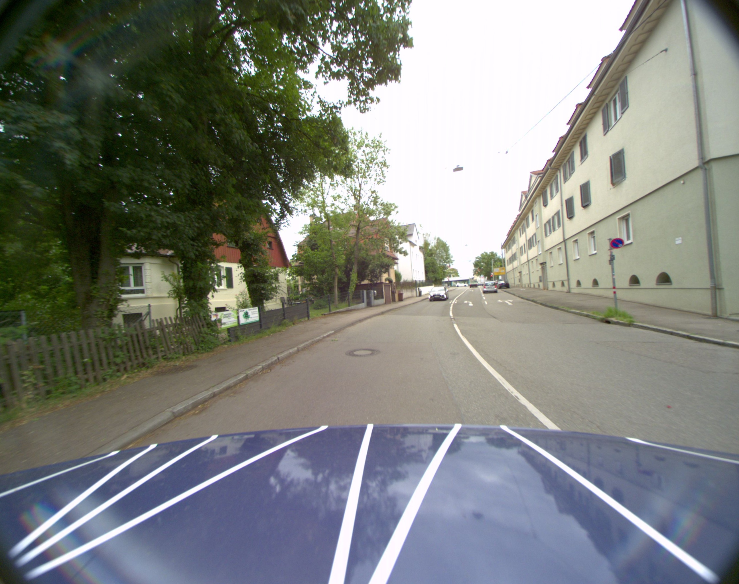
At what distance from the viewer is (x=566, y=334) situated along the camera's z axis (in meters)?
8.53

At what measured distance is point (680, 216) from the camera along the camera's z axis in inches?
360

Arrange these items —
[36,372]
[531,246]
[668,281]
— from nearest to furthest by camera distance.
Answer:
[36,372] → [668,281] → [531,246]

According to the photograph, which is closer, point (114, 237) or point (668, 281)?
point (114, 237)

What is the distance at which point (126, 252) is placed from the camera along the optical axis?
498 cm

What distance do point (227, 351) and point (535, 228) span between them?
34903mm

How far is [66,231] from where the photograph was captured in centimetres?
468

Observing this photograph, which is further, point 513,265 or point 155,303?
point 513,265

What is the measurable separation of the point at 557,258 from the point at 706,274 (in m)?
16.5

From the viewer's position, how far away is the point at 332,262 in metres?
21.2

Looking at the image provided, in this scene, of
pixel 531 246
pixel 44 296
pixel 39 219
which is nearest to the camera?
pixel 39 219

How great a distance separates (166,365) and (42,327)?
5542 millimetres

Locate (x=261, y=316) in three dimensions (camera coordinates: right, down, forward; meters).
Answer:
(-3.97, 0.77, 9.36)

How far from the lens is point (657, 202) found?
10227 mm

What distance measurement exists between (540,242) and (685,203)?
21.3 meters

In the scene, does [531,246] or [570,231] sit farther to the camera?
[531,246]

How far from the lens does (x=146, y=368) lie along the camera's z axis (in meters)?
5.01

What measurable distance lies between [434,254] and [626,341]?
5391cm

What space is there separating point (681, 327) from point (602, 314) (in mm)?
3328

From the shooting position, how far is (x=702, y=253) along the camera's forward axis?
27.4ft

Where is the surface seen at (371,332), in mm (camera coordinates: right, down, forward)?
(38, 1432, 9958)

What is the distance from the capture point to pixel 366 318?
43.6 feet

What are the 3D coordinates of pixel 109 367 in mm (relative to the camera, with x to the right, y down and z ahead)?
(-4509, 1260, 4481)
